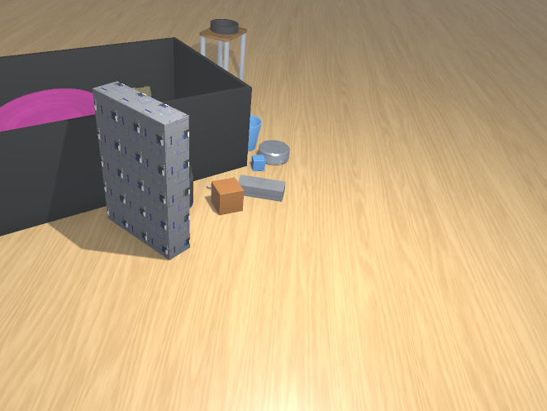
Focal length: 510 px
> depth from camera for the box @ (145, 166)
3.1 ft.
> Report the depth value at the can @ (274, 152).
4.4 ft.
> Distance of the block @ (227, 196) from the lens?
3.7 ft.
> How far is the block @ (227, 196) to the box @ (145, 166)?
0.8 ft.
